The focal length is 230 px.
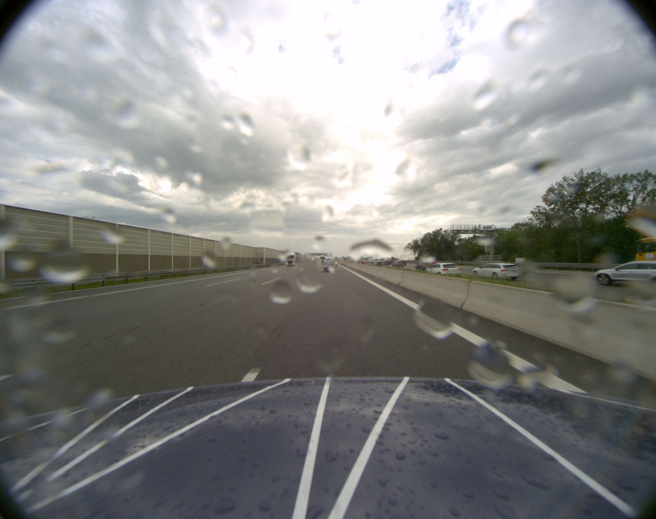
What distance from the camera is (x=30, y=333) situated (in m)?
5.88

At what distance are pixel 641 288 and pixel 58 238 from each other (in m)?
40.4

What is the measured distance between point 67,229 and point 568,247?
81.0 m

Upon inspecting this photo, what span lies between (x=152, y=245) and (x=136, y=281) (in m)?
7.74

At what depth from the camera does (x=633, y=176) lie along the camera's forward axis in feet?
160

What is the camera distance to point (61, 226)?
60.4 feet

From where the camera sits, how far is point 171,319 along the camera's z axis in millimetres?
6807

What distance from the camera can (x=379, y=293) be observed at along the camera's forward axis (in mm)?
10503

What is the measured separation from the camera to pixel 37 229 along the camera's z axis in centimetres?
1692

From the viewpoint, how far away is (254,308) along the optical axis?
8.22 m

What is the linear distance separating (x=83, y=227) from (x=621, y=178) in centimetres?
8753

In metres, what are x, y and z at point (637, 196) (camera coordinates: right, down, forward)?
(64.33, -13.65, 48.11)

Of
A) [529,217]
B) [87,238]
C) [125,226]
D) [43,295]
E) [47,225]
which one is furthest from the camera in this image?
[529,217]

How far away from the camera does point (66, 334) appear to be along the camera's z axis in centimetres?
563

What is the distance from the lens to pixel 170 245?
30.8 metres

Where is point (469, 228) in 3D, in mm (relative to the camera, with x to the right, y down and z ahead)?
(27318, -6536, 44895)

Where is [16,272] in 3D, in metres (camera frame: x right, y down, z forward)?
(-21.26, 0.69, 15.63)

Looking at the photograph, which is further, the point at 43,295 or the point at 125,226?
the point at 125,226

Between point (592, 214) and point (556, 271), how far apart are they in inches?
1284

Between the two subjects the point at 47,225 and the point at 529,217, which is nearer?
the point at 47,225

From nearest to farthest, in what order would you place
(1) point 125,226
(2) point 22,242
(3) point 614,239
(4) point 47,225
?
(2) point 22,242, (4) point 47,225, (1) point 125,226, (3) point 614,239

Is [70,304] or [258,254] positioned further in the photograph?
[258,254]

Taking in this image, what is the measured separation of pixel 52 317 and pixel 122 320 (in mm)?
3242
